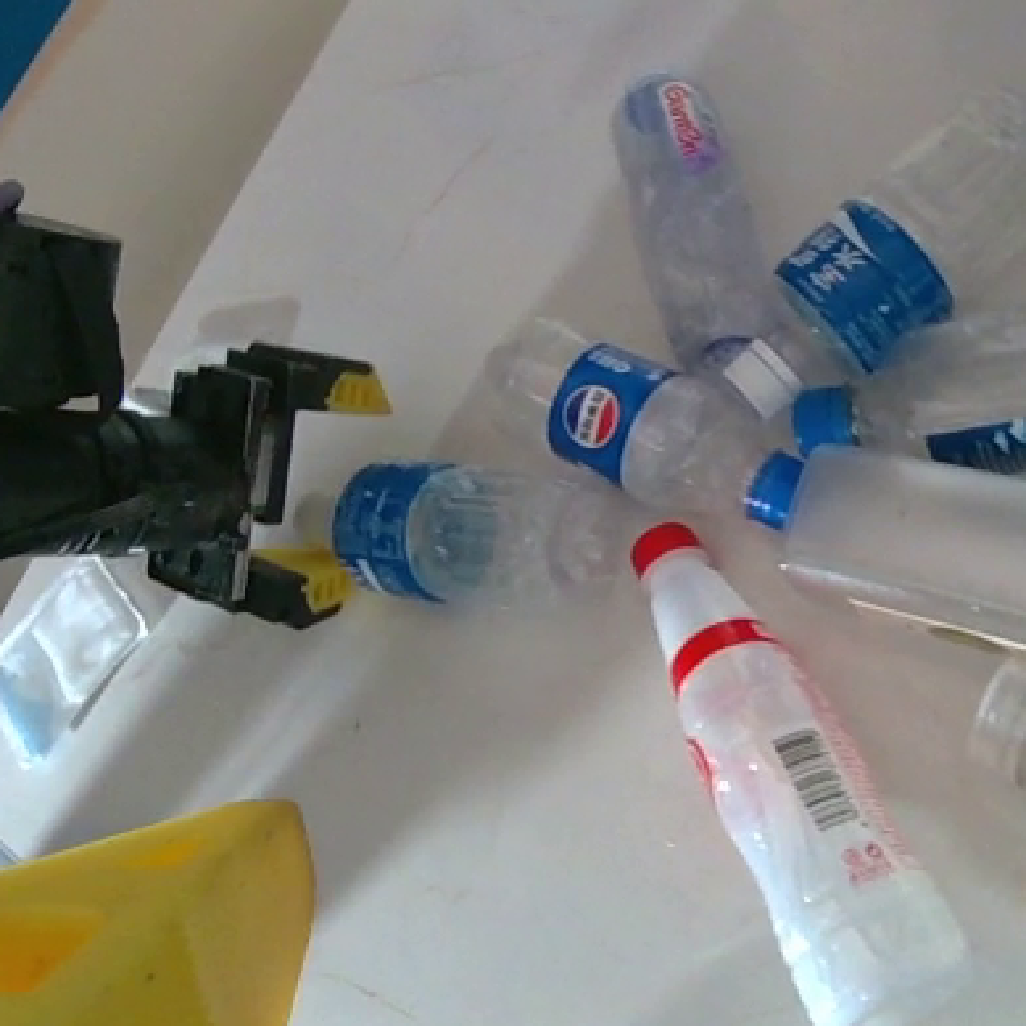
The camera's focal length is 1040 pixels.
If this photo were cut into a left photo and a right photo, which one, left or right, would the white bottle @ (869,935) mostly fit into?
right

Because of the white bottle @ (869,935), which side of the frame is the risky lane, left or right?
right

